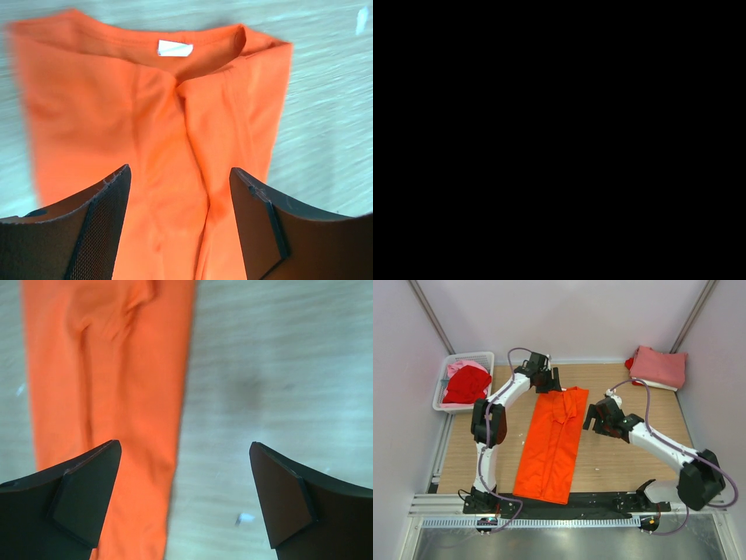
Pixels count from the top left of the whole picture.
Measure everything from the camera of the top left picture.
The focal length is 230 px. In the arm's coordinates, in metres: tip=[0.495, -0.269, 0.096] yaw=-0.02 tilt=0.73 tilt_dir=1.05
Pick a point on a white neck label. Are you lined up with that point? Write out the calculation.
White neck label: at (174, 48)
Where the gripper would land if lowered vertically: (153, 144)
Offset right in the image ≈ 0.022 m
Offset up in the image ≈ 0.082 m
Image right, in the arm's axes = (cos(yaw), sin(yaw)) = (cos(-0.02), sin(-0.02)) = (1.000, -0.020)
Image up, in the arm's axes = (-sin(yaw), cos(yaw)) = (0.020, 1.000)
Move = offset right × image right + offset up × image up = 0.022 × (1.000, -0.020) + 0.082 × (0.020, 1.000) = (0.024, 0.082) m
New position = tip + move = (0.495, -0.269) + (0.024, 0.082) = (0.519, -0.187) m
Distance to move = √(0.024² + 0.082²) = 0.085 m
Lined up (within 0.02 m)? 0.085 ≥ 0.02, so no
